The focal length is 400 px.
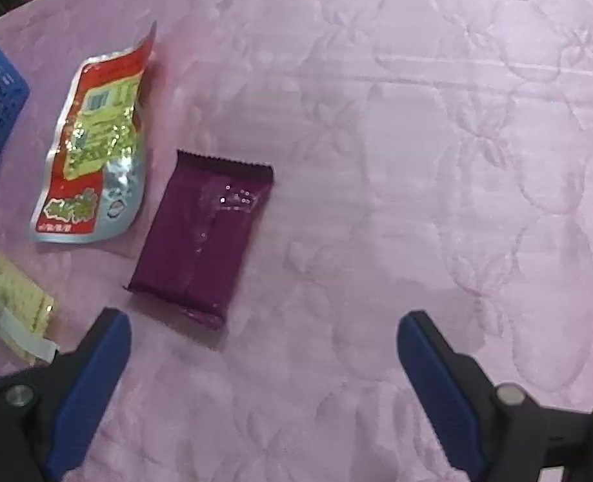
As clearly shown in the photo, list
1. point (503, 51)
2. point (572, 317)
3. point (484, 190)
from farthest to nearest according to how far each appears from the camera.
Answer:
point (503, 51)
point (484, 190)
point (572, 317)

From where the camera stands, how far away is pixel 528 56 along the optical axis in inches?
6.69

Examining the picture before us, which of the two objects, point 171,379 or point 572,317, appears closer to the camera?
point 572,317

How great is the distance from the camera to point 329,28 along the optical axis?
0.668ft

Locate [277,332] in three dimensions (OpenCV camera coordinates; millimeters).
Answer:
(-7, 36, 154)

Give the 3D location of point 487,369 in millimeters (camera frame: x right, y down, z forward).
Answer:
(72, 49, 131)

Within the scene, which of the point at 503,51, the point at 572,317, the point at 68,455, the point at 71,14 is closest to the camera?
the point at 68,455

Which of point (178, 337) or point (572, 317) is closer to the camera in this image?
point (572, 317)

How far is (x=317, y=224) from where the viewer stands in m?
0.165

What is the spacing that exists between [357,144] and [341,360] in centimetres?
9.4

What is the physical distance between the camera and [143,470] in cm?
14.3

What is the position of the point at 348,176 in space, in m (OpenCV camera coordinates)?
(0.023, -0.028, 0.170)

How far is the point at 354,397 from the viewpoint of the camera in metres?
0.139

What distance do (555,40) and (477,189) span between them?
0.118 meters

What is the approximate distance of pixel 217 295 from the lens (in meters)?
0.159

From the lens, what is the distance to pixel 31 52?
28.9 centimetres

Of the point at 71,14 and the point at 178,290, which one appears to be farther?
the point at 71,14

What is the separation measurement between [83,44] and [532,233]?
13.40 inches

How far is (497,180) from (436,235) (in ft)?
0.125

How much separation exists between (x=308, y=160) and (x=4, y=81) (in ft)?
0.842

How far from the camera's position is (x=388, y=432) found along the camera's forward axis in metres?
0.131

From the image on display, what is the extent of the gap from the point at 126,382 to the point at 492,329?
15.5 centimetres

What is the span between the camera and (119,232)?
185 mm
